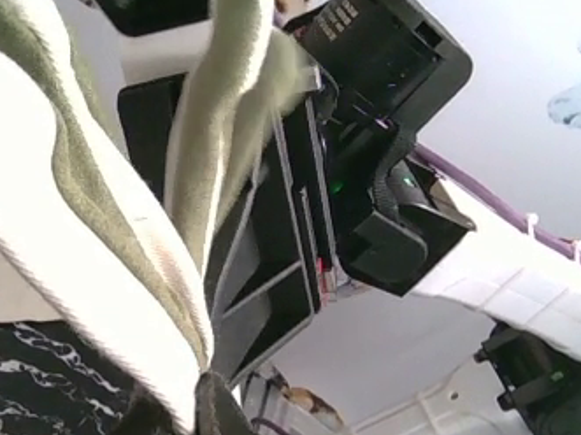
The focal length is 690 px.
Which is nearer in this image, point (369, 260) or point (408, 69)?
point (408, 69)

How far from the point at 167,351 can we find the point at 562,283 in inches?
14.92

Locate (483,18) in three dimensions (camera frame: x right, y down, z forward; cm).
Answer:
(18.1, -18.8, 71.5)

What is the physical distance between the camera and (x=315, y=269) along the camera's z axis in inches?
10.54

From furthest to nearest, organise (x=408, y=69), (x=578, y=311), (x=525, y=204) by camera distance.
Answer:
(x=525, y=204), (x=578, y=311), (x=408, y=69)

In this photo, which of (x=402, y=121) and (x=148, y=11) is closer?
(x=148, y=11)

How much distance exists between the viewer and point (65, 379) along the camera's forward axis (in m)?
0.71

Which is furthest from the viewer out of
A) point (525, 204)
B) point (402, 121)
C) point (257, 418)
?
point (257, 418)

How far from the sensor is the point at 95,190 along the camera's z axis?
0.12 meters

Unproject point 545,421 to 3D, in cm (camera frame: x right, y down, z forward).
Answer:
(18.5, 15.1, 51.9)

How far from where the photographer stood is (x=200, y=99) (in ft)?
0.50

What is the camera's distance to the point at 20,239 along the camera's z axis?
8.8 centimetres

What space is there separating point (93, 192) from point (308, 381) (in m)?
0.83

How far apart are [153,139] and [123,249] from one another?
0.448 feet

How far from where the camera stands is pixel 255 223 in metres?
0.26

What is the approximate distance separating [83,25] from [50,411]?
1.417 ft

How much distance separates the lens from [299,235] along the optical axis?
0.863 ft

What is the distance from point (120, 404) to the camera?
729mm

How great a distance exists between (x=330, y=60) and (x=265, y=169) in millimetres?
89

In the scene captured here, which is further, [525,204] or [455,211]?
[525,204]

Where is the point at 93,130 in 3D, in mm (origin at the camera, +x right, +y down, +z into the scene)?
(-36, -16, 125)

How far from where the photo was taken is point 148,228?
5.13 inches

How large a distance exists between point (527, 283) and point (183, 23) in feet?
0.91
